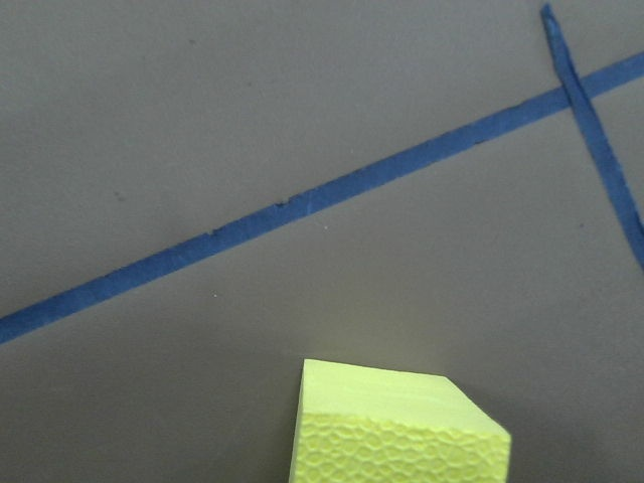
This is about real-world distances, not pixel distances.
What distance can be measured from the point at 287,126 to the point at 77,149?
0.287 ft

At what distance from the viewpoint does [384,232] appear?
19.8 centimetres

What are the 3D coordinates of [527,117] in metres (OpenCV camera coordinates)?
(0.088, -0.054, 0.200)

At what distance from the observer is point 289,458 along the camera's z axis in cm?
19.6

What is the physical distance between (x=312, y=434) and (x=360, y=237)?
8.8 cm

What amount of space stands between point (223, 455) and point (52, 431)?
0.235 feet

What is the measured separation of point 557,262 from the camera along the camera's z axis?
200 millimetres

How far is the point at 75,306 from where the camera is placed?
0.194 meters

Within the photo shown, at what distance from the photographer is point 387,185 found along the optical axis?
0.198 meters

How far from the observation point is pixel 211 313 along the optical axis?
0.196 meters

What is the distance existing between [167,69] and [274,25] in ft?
0.160

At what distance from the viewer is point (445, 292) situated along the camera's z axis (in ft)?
0.650

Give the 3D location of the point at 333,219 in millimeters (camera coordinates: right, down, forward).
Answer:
(5, -10, 197)

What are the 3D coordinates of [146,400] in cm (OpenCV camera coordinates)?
(-7.3, 6.5, 19.5)

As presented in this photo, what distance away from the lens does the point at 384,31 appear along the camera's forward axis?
20.0 centimetres

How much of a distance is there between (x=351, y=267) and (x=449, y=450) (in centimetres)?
8.4

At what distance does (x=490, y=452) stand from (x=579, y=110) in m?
0.149

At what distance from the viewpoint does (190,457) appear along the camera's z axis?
0.640 ft
